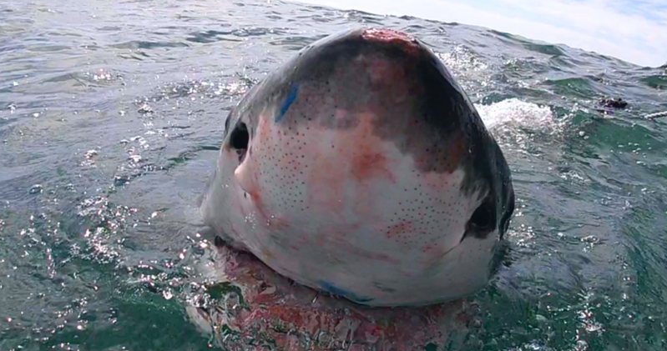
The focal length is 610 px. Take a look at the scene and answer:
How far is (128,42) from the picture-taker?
9983 mm

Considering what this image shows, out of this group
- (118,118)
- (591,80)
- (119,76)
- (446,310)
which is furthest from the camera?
(591,80)

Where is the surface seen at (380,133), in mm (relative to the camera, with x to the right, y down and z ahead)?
(109, -96, 1394)

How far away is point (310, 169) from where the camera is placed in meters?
1.48

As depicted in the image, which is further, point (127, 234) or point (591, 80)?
point (591, 80)

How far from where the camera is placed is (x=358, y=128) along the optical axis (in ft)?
4.58

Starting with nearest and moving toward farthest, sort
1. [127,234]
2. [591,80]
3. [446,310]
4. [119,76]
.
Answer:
[446,310] → [127,234] → [119,76] → [591,80]

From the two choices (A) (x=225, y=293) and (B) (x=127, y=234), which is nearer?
(A) (x=225, y=293)

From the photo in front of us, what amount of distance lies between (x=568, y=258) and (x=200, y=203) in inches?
78.4

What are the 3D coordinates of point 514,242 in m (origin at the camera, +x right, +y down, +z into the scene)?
(0.99, 0.37, 3.27)

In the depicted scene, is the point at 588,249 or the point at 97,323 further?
the point at 588,249

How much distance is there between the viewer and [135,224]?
124 inches

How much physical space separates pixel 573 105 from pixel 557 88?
46.0 inches

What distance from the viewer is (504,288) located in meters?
2.59

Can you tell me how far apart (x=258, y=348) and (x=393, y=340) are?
18.3 inches

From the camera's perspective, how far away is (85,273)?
271 cm

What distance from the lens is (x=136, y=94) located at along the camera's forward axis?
6381 millimetres

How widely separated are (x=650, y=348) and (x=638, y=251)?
1.05 meters

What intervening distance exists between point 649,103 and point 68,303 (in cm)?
768

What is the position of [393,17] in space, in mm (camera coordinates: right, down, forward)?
(1911, -4991, 19065)

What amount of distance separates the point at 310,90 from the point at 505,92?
6.50m

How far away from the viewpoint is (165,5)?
55.7 ft

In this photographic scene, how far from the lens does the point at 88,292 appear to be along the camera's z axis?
2569 mm
